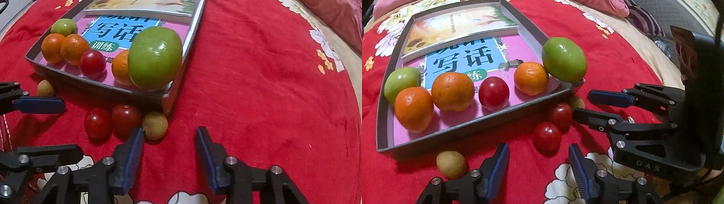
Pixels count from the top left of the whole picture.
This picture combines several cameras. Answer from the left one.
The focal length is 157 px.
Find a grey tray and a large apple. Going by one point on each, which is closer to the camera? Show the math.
Grey tray: pixel (90, 83), depth ≈ 12.6 cm
Large apple: pixel (155, 62), depth ≈ 10.3 cm
Depths: 10.3 < 12.6
Closer: large apple
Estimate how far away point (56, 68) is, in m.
0.175
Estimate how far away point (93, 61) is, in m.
0.145
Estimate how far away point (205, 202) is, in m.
0.093
